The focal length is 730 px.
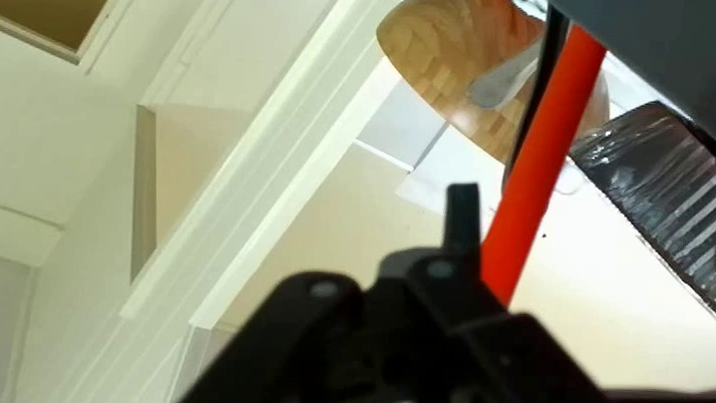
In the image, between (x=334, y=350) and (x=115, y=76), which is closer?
(x=334, y=350)

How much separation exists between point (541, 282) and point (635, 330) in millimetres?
575

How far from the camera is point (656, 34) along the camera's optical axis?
19.3cm

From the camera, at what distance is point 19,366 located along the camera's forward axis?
2076 mm

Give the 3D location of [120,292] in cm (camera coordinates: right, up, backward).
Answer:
(-48.8, -18.7, -163.7)

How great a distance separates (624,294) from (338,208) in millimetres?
1315

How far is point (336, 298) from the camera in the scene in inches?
4.52

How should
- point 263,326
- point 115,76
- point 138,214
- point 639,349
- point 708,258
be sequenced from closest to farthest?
point 263,326, point 708,258, point 138,214, point 115,76, point 639,349

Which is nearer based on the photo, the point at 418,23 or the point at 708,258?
the point at 708,258

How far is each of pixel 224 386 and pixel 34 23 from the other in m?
3.05

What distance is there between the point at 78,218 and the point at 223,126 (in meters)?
0.48

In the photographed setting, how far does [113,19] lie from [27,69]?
0.26m

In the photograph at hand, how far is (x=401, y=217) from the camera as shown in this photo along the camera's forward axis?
8.428 feet

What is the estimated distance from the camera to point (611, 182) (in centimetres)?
41.3

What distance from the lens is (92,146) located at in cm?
221.5

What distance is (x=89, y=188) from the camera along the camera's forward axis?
2.28m

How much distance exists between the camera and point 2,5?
2.79m

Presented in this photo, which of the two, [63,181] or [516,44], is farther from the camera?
[63,181]

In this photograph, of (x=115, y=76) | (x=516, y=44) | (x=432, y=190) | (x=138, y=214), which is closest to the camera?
(x=516, y=44)

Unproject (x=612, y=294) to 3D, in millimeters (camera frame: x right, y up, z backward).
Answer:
(1059, -392, -2965)

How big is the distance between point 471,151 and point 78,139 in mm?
1193

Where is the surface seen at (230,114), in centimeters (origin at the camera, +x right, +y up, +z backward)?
(-37.3, 26.4, -224.9)

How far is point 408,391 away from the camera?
12.3 centimetres
